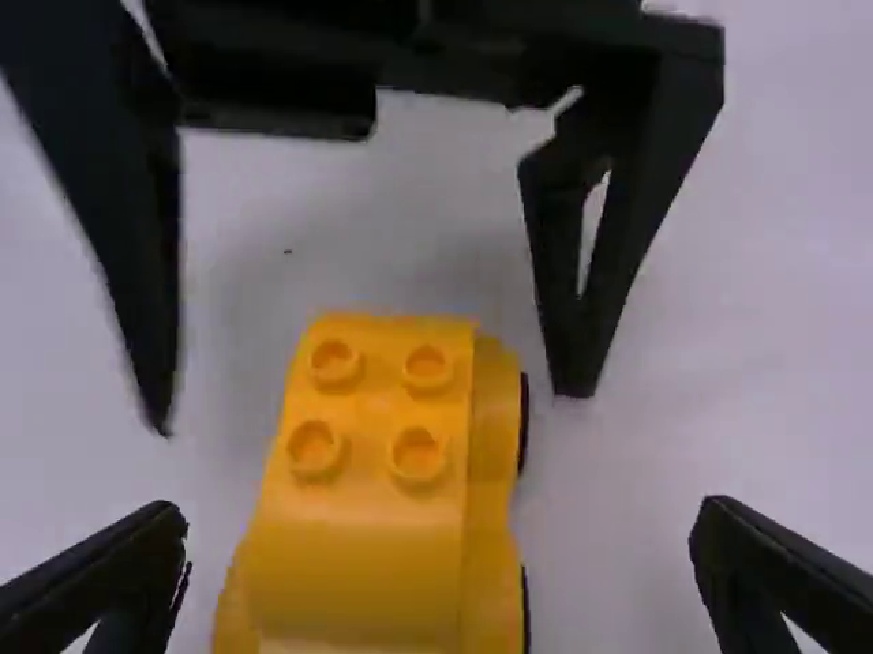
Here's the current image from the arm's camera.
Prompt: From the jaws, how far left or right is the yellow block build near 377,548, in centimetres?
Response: Best guess: 1.0 cm left.

